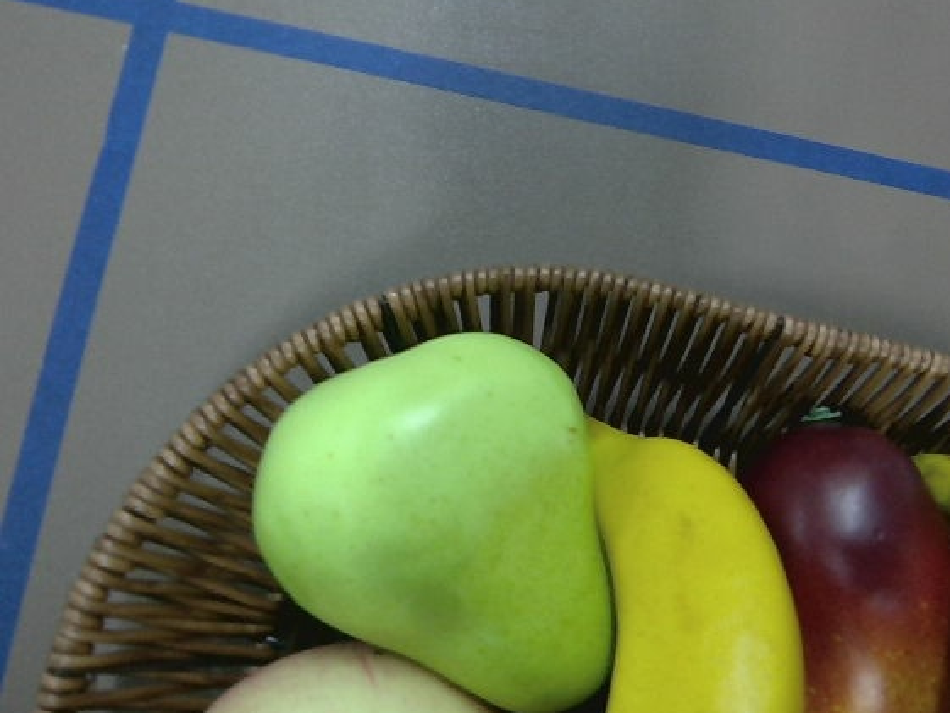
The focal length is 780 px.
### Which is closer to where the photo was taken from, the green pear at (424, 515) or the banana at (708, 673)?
banana

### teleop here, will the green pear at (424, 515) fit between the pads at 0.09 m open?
Yes

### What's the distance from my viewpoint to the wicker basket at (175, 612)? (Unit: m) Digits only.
0.189

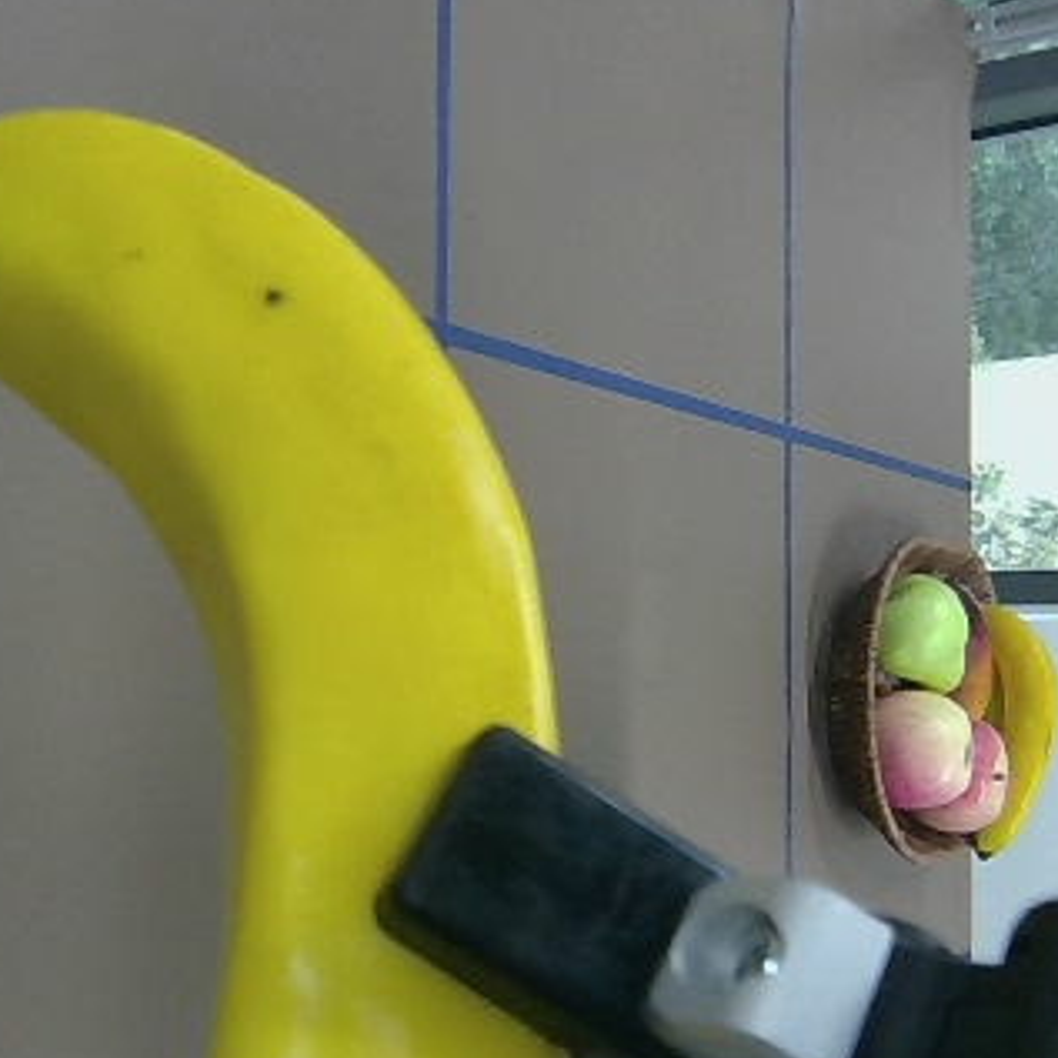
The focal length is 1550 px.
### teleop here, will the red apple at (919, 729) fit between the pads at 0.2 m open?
Yes

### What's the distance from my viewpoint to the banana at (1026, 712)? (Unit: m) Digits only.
1.150

